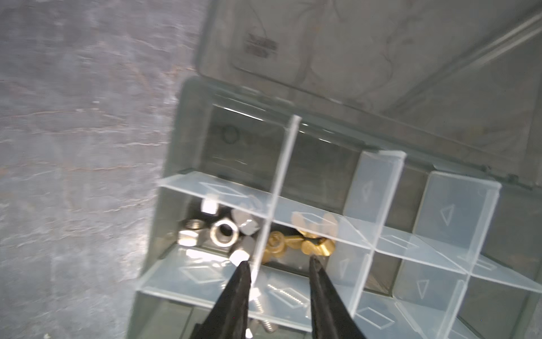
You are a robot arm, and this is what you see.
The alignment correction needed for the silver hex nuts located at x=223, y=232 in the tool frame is 0.05 m to the left and 0.04 m down.
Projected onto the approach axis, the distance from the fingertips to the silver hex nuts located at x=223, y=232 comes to 0.07 m.
